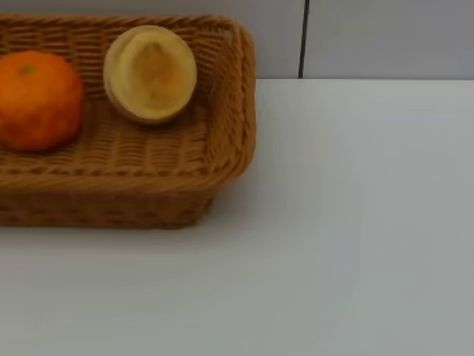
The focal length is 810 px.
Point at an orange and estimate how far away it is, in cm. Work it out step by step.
Pixel: (30, 94)
Endpoints: (30, 51), (30, 150)
Span in pixels = 150 − 51 = 99 px
Actual span ≈ 7.5 cm
Distance = focal length × actual span / span in pixels = 810 × 7.5 / 99 = 61.4 cm
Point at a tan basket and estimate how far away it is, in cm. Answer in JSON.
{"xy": [127, 174], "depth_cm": 54.4}
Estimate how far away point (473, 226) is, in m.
0.601
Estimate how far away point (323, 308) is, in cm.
54.0
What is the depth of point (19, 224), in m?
0.594
